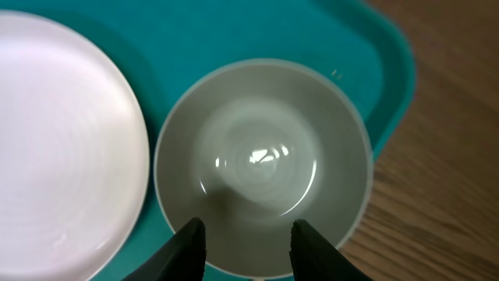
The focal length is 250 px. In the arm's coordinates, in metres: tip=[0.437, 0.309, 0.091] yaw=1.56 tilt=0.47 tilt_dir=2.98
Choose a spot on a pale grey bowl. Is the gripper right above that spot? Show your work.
Pale grey bowl: pixel (263, 144)
Going straight down, the gripper lands at: (237, 192)
Offset right in the picture ≈ 0.019 m
Offset up in the picture ≈ 0.035 m
Picture right, in the arm's axes = (cos(yaw), sin(yaw)) = (cos(1.56), sin(1.56)) = (0.011, 1.000)
Picture up, in the arm's axes = (-sin(yaw), cos(yaw)) = (-1.000, 0.011)
Move = offset right * picture right + offset up * picture up = 0.019 * (0.011, 1.000) + 0.035 * (-1.000, 0.011) = (-0.035, 0.019) m
Goal = tip + move = (0.437, 0.309) + (-0.035, 0.019) = (0.402, 0.328) m
Length of the move = sqrt((-0.035)^2 + 0.019^2) = 0.040 m
Lined up (within 0.02 m)? 0.040 >= 0.02, so no
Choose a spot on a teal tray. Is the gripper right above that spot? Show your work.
Teal tray: pixel (168, 40)
Going straight down, the gripper lands at: (237, 192)
Offset right in the picture ≈ -0.052 m
Offset up in the picture ≈ 0.111 m
Picture right, in the arm's axes = (cos(yaw), sin(yaw)) = (cos(1.56), sin(1.56)) = (0.011, 1.000)
Picture up, in the arm's axes = (-sin(yaw), cos(yaw)) = (-1.000, 0.011)
Move = offset right * picture right + offset up * picture up = -0.052 * (0.011, 1.000) + 0.111 * (-1.000, 0.011) = (-0.112, -0.051) m
Goal = tip + move = (0.437, 0.309) + (-0.112, -0.051) = (0.325, 0.258) m
Length of the move = sqrt((-0.112)^2 + (-0.051)^2) = 0.123 m
Lined up (within 0.02 m)? 0.123 >= 0.02, so no
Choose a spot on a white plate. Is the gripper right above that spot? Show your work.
White plate: pixel (75, 147)
Going straight down, the gripper lands at: (237, 192)
Offset right in the picture ≈ -0.116 m
Offset up in the picture ≈ 0.032 m
Picture right, in the arm's axes = (cos(yaw), sin(yaw)) = (cos(1.56), sin(1.56)) = (0.011, 1.000)
Picture up, in the arm's axes = (-sin(yaw), cos(yaw)) = (-1.000, 0.011)
Move = offset right * picture right + offset up * picture up = -0.116 * (0.011, 1.000) + 0.032 * (-1.000, 0.011) = (-0.033, -0.116) m
Goal = tip + move = (0.437, 0.309) + (-0.033, -0.116) = (0.404, 0.193) m
Length of the move = sqrt((-0.033)^2 + (-0.116)^2) = 0.121 m
Lined up (within 0.02 m)? 0.121 >= 0.02, so no
